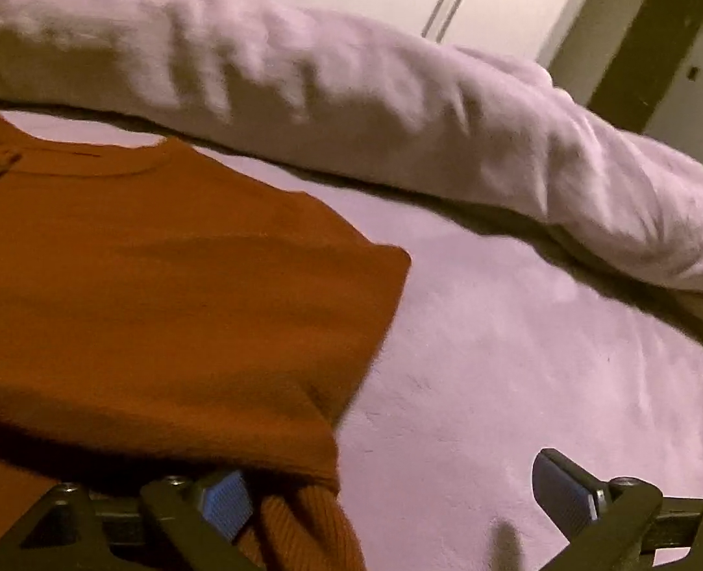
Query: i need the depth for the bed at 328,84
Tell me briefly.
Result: The depth of the bed at 328,84 is 36 cm.
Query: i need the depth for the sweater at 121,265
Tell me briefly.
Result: The depth of the sweater at 121,265 is 17 cm.
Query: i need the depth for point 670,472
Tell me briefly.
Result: The depth of point 670,472 is 22 cm.
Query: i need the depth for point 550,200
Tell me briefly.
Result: The depth of point 550,200 is 39 cm.
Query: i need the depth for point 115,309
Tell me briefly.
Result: The depth of point 115,309 is 15 cm.
